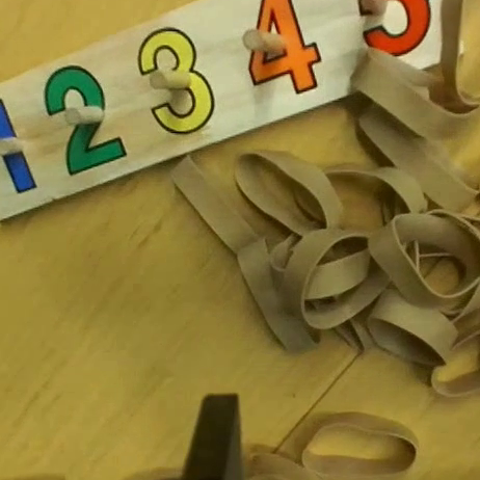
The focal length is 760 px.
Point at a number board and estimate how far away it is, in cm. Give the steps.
Position in the image: (124, 113)
Endpoints: (182, 8), (229, 136)
Size in the image = sqrt((229 - 182)**2 + (136 - 8)**2) = 136 px
Real size ~ 5.2 cm
Depth = focal length * real size / size in the image = 760 * 5.2 / 136 = 29.1 cm
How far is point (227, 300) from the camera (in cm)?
34.2
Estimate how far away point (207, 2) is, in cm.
29.7
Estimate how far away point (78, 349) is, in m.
0.363
